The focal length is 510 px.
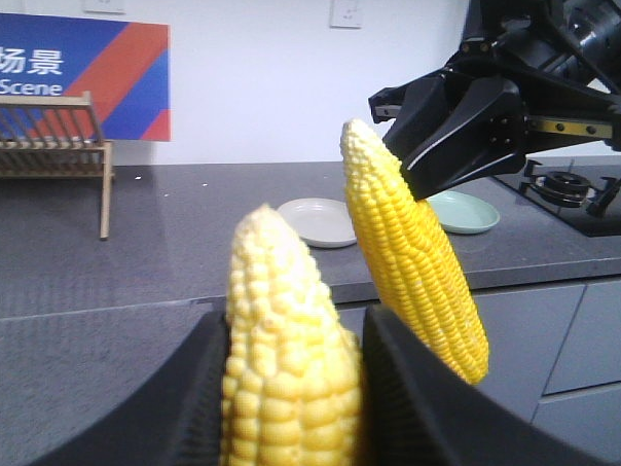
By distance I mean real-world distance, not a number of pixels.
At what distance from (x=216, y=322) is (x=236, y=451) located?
0.03 meters

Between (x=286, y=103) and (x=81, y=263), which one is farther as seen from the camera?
(x=286, y=103)

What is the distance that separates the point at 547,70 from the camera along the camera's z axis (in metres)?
0.29

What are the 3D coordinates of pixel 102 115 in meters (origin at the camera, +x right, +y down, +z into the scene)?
(-0.527, -0.297, 1.265)

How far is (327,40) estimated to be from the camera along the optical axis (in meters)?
1.35

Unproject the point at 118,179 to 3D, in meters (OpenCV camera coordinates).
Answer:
(-0.463, -0.130, 1.212)

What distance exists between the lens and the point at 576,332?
1.24 metres

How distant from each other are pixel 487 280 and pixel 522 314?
0.556 ft

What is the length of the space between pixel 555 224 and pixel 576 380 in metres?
0.43

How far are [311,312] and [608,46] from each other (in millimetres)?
313

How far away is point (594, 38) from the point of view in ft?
1.03

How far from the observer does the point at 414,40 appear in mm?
1433

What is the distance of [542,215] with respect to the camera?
1235 millimetres

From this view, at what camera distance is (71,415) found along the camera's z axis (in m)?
0.59

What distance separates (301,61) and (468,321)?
1.17 meters

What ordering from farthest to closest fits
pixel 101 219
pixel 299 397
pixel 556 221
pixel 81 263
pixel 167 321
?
pixel 556 221
pixel 101 219
pixel 81 263
pixel 167 321
pixel 299 397

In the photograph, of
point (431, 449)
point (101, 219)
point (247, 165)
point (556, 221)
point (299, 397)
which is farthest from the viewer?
point (247, 165)

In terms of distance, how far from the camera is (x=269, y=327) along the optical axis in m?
0.10

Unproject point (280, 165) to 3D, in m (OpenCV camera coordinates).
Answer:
(-0.086, -0.195, 1.440)

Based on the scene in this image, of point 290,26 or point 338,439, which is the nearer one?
point 338,439

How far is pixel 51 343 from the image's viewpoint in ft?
2.36

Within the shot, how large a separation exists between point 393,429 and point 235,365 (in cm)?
3.2

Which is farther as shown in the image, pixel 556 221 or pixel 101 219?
pixel 556 221
